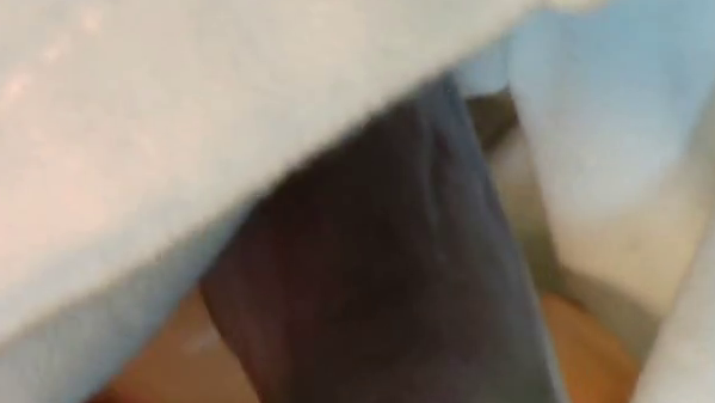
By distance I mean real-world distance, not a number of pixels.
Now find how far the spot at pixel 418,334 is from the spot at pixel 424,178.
0.6 inches
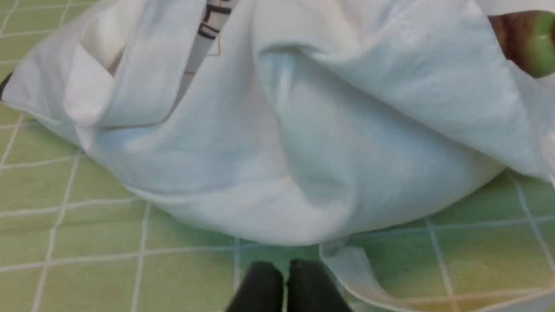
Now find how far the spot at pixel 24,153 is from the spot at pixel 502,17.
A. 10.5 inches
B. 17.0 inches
A. 10.5 inches
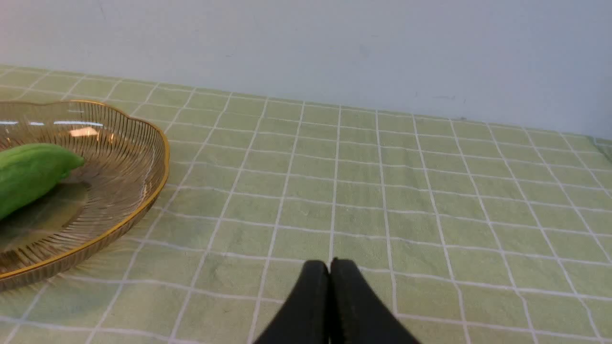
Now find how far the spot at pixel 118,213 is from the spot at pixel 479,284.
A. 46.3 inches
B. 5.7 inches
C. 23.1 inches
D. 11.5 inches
D. 11.5 inches
